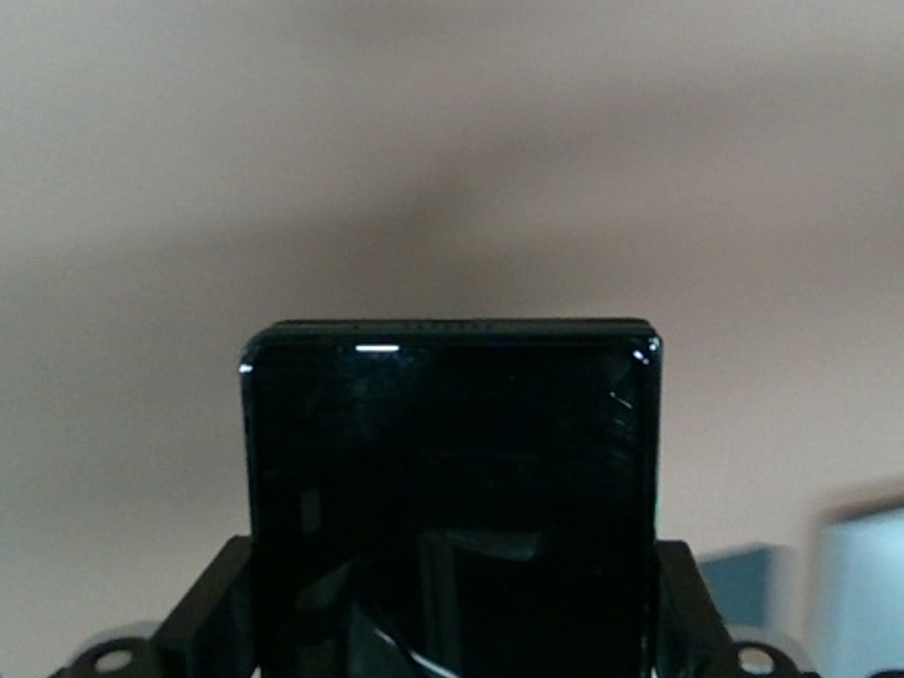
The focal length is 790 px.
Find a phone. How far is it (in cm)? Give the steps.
Position in the image: (454, 474)
Edges: (253, 534), (654, 534)
Apparent size = 654 - 253 = 401 px
Actual size ≈ 7.0 cm
Distance = focal length · actual size / apparent size = 790 · 7.0 / 401 = 13.8 cm
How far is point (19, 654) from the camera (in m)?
0.389
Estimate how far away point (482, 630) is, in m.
0.139
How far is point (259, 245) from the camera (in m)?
0.316
